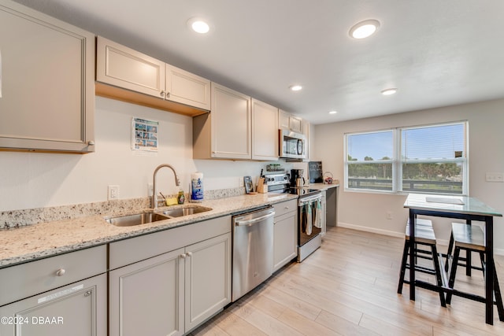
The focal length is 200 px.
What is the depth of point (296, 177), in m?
3.889
